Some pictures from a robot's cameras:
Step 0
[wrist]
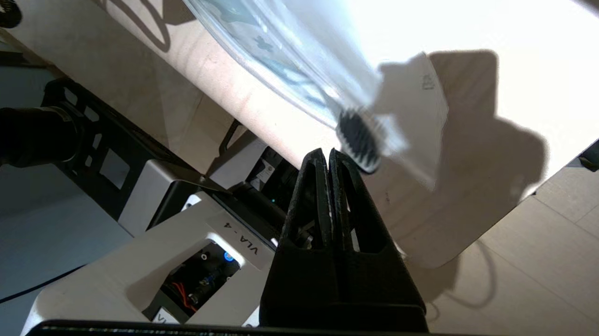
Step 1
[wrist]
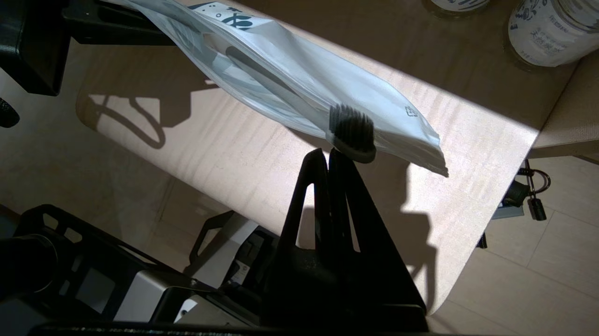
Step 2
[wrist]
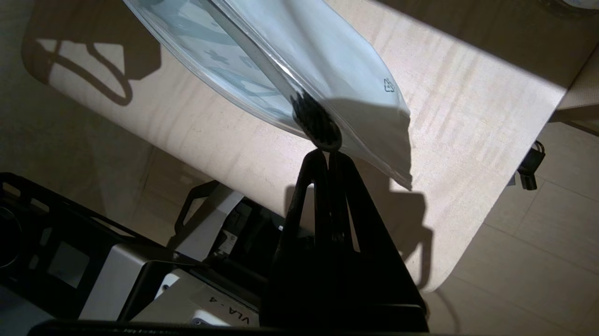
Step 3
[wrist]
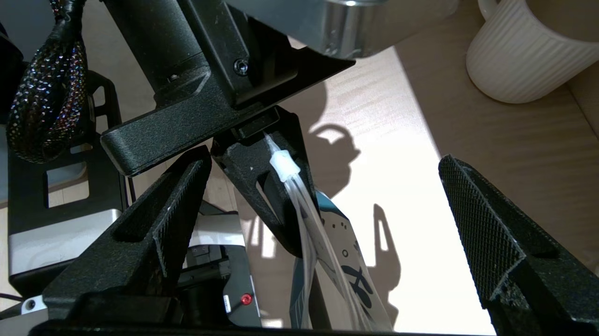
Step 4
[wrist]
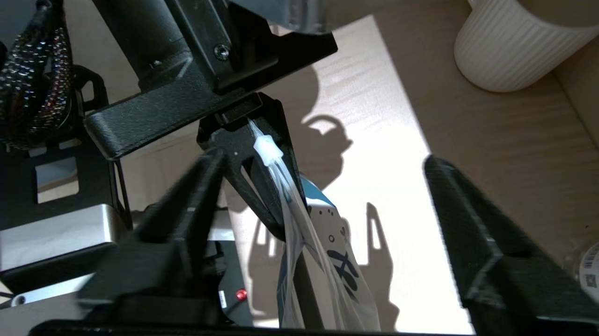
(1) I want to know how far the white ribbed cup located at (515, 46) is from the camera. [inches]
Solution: 9.8 inches
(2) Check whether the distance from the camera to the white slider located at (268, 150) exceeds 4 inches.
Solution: Yes
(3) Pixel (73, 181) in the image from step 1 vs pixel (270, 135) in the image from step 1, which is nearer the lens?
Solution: Pixel (270, 135) in the image from step 1
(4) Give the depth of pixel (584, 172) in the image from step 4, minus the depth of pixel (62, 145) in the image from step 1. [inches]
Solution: -43.6 inches
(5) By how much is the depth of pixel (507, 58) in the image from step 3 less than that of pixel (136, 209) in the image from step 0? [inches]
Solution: 8.7 inches
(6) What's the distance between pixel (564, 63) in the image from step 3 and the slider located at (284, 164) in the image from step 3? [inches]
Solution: 10.1 inches
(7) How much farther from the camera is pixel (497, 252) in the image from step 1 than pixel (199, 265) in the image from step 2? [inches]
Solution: 22.0 inches
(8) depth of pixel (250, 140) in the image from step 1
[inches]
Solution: 12.9 inches
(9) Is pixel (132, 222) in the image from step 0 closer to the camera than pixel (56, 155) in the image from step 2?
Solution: Yes
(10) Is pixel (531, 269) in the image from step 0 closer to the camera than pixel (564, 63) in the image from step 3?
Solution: No
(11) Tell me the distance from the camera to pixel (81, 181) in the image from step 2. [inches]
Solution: 50.0 inches
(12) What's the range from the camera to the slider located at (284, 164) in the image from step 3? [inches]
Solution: 5.3 inches
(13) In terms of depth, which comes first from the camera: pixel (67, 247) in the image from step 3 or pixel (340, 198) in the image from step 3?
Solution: Pixel (340, 198) in the image from step 3
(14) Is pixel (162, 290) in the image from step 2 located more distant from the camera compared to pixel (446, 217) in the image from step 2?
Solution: Yes
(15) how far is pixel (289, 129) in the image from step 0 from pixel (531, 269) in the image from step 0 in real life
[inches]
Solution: 43.7 inches
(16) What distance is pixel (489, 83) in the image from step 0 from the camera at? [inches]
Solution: 7.8 inches
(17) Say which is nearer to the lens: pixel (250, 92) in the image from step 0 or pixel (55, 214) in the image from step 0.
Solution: Pixel (250, 92) in the image from step 0
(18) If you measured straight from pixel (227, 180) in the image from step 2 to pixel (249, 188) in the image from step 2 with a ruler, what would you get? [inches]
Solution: 1.0 inches
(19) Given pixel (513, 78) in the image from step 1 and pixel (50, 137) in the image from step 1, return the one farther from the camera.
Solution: Pixel (50, 137) in the image from step 1
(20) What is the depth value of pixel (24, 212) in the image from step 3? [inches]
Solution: 15.9 inches
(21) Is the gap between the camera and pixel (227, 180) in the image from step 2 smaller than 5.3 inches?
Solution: No
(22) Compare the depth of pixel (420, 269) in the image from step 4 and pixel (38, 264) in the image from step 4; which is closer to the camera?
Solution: Pixel (420, 269) in the image from step 4
